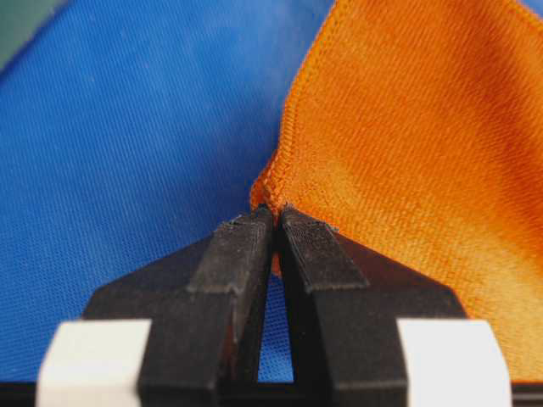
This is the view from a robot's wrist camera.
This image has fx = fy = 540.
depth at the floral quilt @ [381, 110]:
No floral quilt in this image
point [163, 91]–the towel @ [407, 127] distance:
10.2cm
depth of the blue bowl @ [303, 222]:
No blue bowl in this image
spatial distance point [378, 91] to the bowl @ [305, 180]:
Not visible
